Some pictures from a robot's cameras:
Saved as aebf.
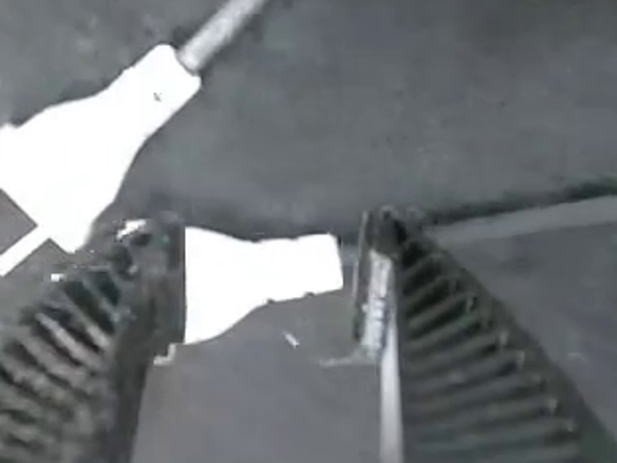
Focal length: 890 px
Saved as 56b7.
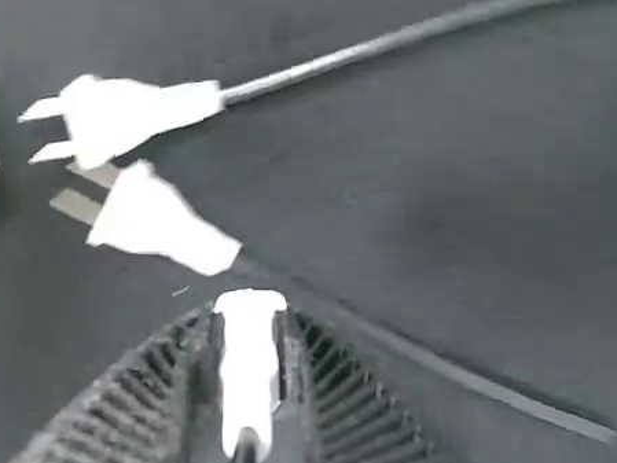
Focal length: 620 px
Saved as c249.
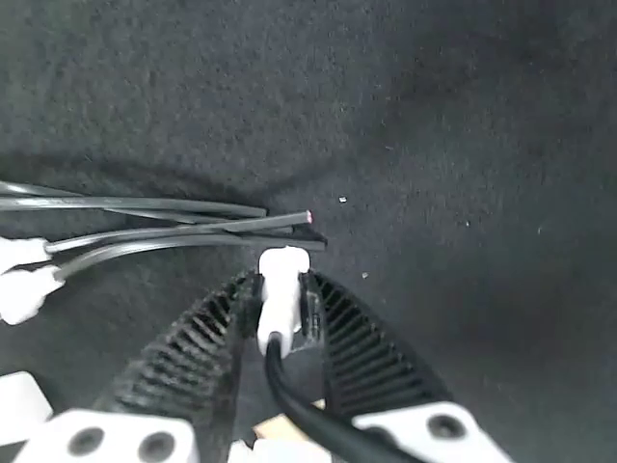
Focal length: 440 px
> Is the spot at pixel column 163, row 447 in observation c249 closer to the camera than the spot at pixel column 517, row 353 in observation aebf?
yes
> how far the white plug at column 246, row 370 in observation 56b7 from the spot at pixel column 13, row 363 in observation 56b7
11.7 centimetres
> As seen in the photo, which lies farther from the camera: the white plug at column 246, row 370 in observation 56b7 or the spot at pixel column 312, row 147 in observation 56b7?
the spot at pixel column 312, row 147 in observation 56b7
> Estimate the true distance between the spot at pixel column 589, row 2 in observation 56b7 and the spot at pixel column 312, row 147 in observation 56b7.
8.5 centimetres
